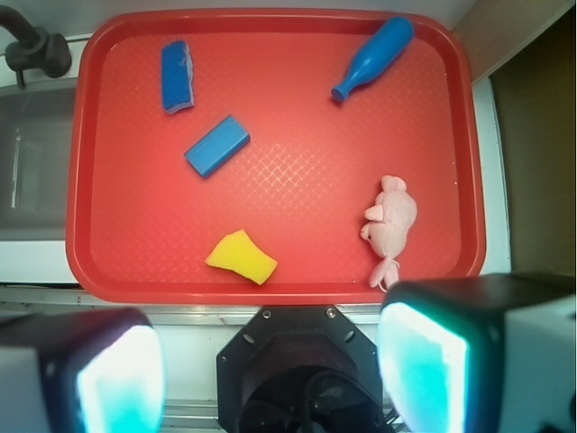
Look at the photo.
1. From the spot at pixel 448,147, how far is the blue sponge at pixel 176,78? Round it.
29 cm.
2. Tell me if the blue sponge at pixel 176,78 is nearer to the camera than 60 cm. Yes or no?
Yes.
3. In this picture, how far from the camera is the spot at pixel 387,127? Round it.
30 cm.
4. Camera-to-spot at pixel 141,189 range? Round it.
29 cm.
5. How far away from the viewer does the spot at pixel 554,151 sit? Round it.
25 cm.
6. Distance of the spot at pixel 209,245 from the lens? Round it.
29 cm.
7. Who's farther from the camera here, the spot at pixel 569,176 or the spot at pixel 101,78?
The spot at pixel 101,78.
